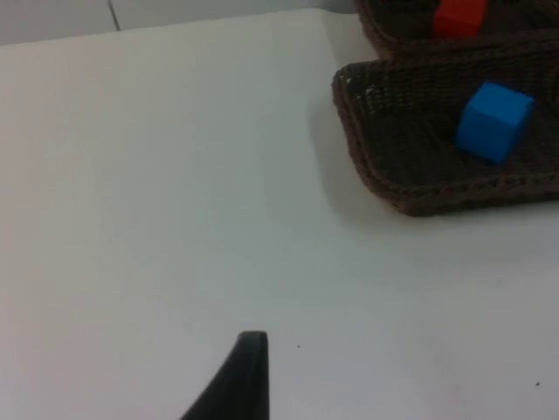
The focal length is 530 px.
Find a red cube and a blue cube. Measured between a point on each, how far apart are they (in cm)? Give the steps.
Red cube: pixel (460, 16), depth ~ 60.1 cm
Blue cube: pixel (493, 121), depth ~ 50.0 cm
Offset across the image ~ 13.5 cm
Depth offset = 60.1 - 50.0 = 10.1 cm
Total distance = sqrt(offset across the image**2 + depth offset**2) = sqrt(13.5**2 + 10.1**2) = 16.9 cm
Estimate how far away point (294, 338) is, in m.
0.432
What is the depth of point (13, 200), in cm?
53.5
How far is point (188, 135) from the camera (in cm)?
59.1
